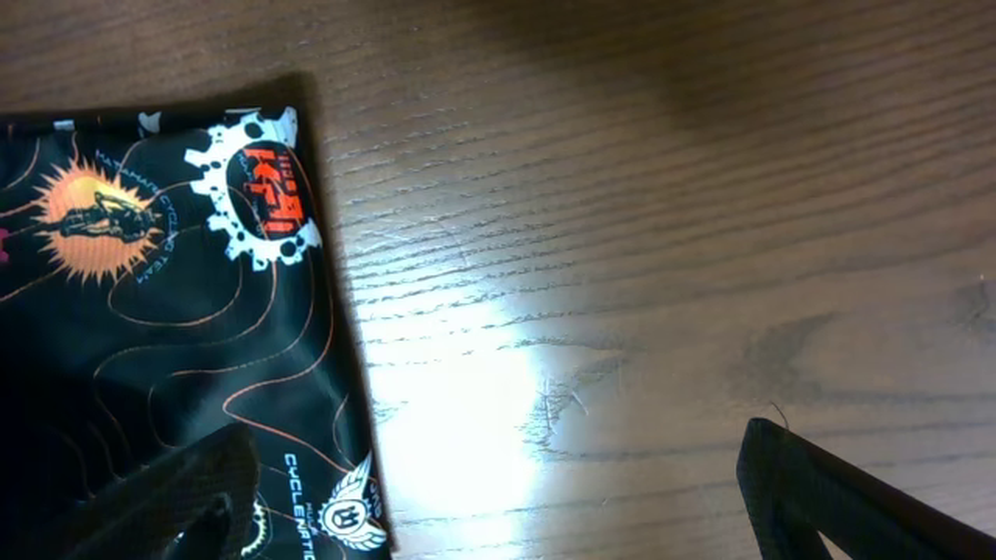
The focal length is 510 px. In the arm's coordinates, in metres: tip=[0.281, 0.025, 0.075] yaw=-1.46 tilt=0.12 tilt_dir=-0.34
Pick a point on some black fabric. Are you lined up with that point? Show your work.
Black fabric: pixel (175, 333)
Spot straight below the gripper: (481, 296)
Offset right in the picture ≈ -0.100 m
Offset up in the picture ≈ -0.005 m
Picture right, in the arm's axes = (cos(yaw), sin(yaw)) = (cos(-1.46), sin(-1.46)) = (0.111, -0.994)
Picture up, in the arm's axes = (-sin(yaw), cos(yaw)) = (0.994, 0.111)
Move = offset right × picture right + offset up × picture up = -0.100 × (0.111, -0.994) + (-0.005) × (0.994, 0.111) = (-0.016, 0.099) m
Target = tip + move = (0.281, 0.025) + (-0.016, 0.099) = (0.265, 0.124) m
Distance to move = √((-0.016)² + 0.099²) = 0.100 m
Lined up (within 0.02 m)? 0.100 ≥ 0.02, so no
